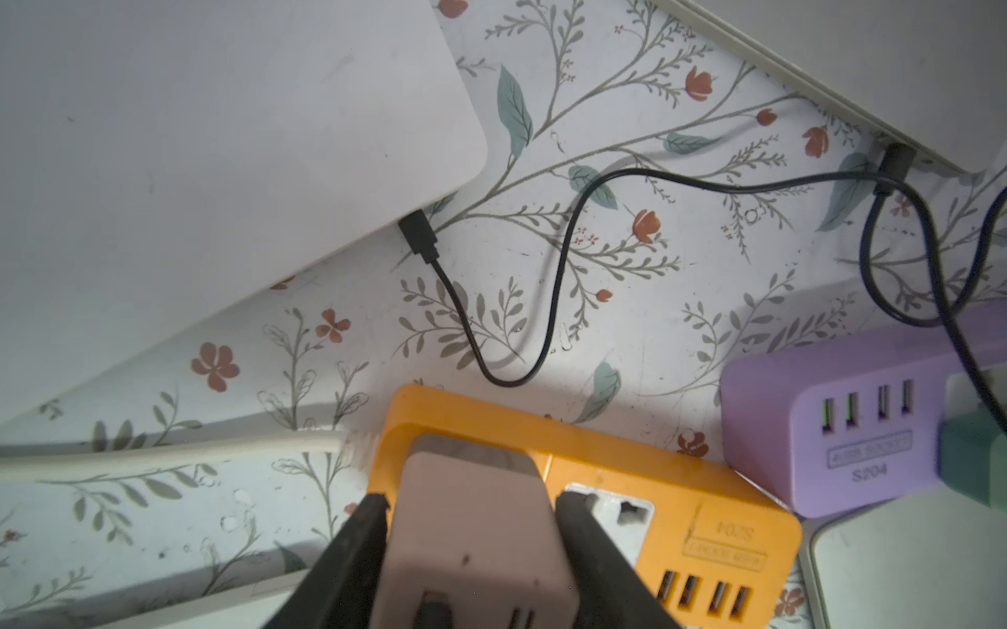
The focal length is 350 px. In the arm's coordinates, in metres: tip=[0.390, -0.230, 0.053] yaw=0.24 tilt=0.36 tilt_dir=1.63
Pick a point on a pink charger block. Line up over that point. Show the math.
Pink charger block: pixel (473, 556)
Where the gripper would land: (481, 510)
Gap right in the picture ≈ -0.003 m
Gap up in the picture ≈ 0.011 m (measured parallel to the ground, though from here the point appears below the landing spot)
Picture right, in the arm's axes = (cos(yaw), sin(yaw)) = (cos(0.24), sin(0.24)) = (0.971, 0.238)
Picture up, in the arm's axes = (-sin(yaw), cos(yaw)) = (-0.238, 0.971)
Move = gap right * picture right + gap up * picture up = -0.003 * (0.971, 0.238) + 0.011 * (-0.238, 0.971) = (-0.006, 0.010) m
Target = tip + move = (0.390, -0.230) + (-0.006, 0.010) = (0.384, -0.220) m
Length of the move = sqrt((-0.006)^2 + 0.010^2) = 0.012 m
Lined up already (within 0.02 m)? 0.012 < 0.02, so yes
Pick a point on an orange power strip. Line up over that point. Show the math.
Orange power strip: pixel (681, 506)
Where the gripper would land: (481, 510)
Gap right in the picture ≈ 0.071 m
Gap up in the picture ≈ -0.015 m
Picture right, in the arm's axes = (cos(yaw), sin(yaw)) = (cos(0.24), sin(0.24)) = (0.971, 0.238)
Picture up, in the arm's axes = (-sin(yaw), cos(yaw)) = (-0.238, 0.971)
Move = gap right * picture right + gap up * picture up = 0.071 * (0.971, 0.238) + (-0.015) * (-0.238, 0.971) = (0.073, 0.002) m
Target = tip + move = (0.390, -0.230) + (0.073, 0.002) = (0.463, -0.228) m
Length of the move = sqrt(0.073^2 + 0.002^2) = 0.073 m
Lined up already (within 0.02 m)? 0.073 >= 0.02, so no
